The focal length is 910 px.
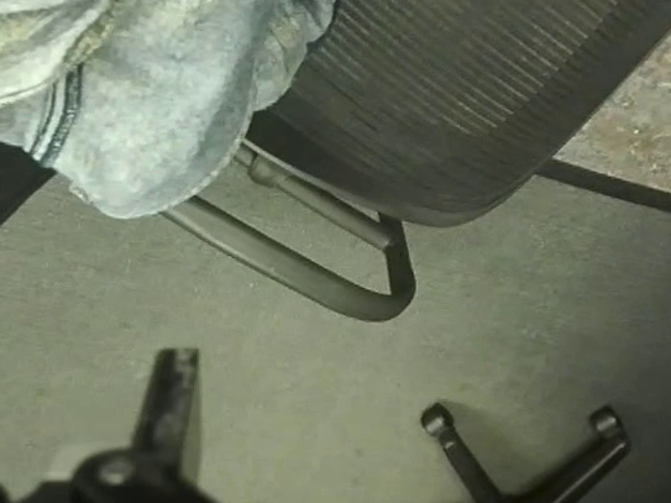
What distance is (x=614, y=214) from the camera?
163.3 centimetres

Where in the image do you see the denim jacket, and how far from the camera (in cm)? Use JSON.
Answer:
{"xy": [64, 25], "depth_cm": 34.4}

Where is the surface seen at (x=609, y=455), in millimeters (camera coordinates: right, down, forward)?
(557, 418, 1901)

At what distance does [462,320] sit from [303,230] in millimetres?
565

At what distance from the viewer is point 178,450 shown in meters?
0.125

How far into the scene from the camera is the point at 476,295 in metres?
1.714

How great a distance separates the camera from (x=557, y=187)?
158.8 cm

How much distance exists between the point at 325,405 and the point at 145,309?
43.4 cm

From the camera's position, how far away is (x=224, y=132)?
1.595ft

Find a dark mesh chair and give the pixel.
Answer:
(533, 1)

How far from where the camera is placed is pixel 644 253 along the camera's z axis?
1691 millimetres

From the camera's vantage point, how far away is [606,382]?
1875 mm

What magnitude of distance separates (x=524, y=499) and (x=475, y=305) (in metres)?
0.540

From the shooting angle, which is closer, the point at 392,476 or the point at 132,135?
the point at 132,135

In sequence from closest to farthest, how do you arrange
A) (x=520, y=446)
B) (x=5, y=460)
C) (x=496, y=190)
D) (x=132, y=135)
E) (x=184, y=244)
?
1. (x=132, y=135)
2. (x=496, y=190)
3. (x=184, y=244)
4. (x=5, y=460)
5. (x=520, y=446)

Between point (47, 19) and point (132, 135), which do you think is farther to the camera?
point (132, 135)

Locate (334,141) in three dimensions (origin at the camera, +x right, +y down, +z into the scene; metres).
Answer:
(-0.003, -0.115, 0.948)

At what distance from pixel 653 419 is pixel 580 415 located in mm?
155

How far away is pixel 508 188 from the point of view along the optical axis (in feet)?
3.405
